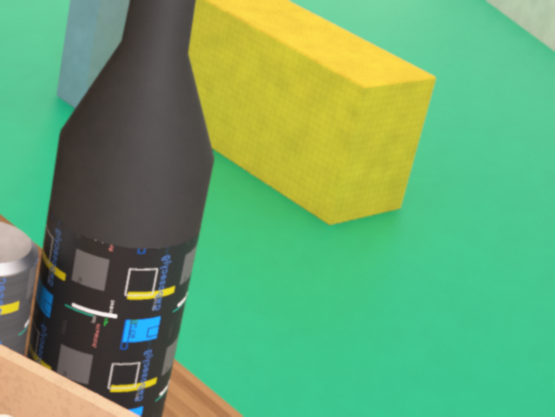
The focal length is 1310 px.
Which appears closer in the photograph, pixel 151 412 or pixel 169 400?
pixel 151 412

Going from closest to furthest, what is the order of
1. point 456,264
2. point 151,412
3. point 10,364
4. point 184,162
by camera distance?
point 10,364 < point 184,162 < point 151,412 < point 456,264

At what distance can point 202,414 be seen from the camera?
0.775 metres

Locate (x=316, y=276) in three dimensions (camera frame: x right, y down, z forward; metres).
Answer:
(0.082, 0.144, 2.787)

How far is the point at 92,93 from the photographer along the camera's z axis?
24.34 inches

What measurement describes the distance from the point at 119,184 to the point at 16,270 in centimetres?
6.5

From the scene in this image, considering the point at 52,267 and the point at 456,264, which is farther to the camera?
the point at 456,264

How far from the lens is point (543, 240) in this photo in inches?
126.14

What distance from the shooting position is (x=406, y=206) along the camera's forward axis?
3217mm

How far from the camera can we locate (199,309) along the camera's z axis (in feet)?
8.406

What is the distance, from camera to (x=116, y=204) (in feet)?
2.008

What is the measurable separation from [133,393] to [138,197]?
111 mm

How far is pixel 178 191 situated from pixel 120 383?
0.108 meters

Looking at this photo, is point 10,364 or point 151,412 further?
point 151,412

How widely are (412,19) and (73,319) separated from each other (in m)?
4.181

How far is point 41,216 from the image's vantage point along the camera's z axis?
109.19 inches

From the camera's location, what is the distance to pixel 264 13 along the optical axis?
126.35 inches

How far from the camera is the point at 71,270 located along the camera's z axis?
633 mm

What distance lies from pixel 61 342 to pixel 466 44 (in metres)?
4.045

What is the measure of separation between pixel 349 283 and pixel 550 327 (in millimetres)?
438

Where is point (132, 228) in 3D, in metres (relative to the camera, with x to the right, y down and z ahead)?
(-0.068, 0.010, 0.617)

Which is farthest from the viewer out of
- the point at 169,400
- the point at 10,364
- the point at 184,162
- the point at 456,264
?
the point at 456,264

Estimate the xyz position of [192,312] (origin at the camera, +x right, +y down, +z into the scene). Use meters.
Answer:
(-0.166, 0.201, 2.548)
